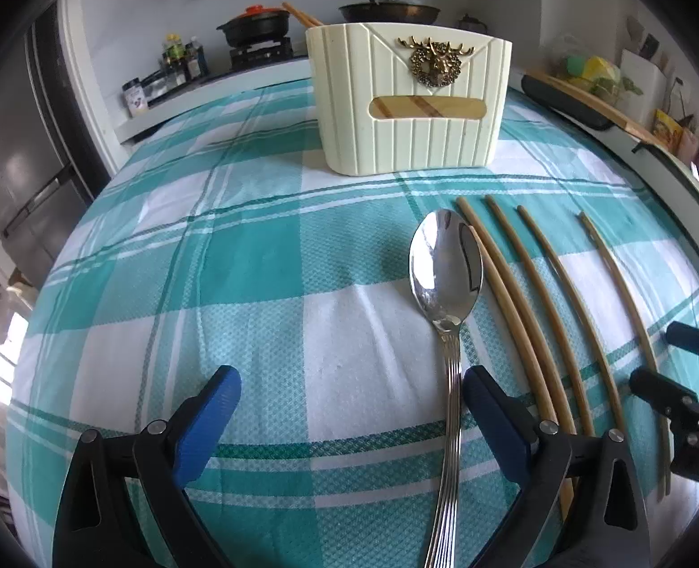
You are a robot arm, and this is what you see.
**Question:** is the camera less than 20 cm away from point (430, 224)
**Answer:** Yes

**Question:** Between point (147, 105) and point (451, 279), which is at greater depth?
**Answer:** Point (147, 105)

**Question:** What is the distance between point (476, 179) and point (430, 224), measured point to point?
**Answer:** 10.7 cm

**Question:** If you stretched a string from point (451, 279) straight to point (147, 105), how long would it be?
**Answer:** 87.3 cm

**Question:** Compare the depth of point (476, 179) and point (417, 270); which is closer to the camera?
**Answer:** Point (417, 270)

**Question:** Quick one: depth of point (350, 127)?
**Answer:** 17.9 cm

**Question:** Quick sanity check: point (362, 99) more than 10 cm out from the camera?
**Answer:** Yes

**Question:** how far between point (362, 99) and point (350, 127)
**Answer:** 2.4 cm

